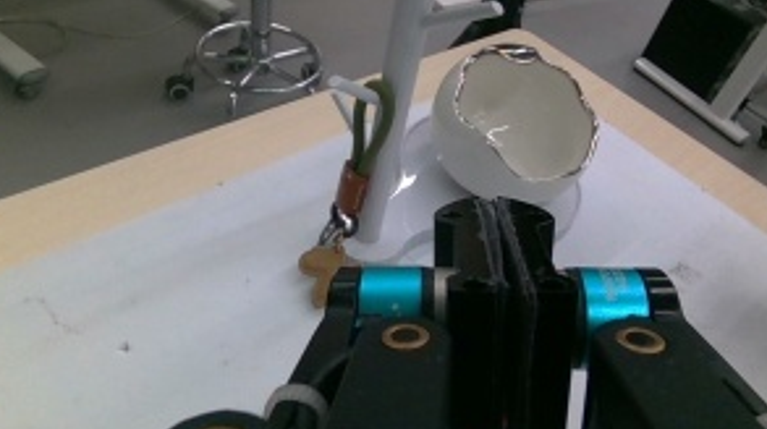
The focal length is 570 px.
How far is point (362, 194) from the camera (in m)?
0.370
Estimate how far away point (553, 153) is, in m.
0.486
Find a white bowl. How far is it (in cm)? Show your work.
Pixel: (514, 119)
Edge pixels: (468, 190), (554, 65)
Size in the image = sqrt((554 - 468)^2 + (190 - 65)^2) = 152 px
Actual size ≈ 13.1 cm
Distance = focal length * actual size / size in the image = 570 * 13.1 / 152 = 49.1 cm
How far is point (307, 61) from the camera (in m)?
1.525
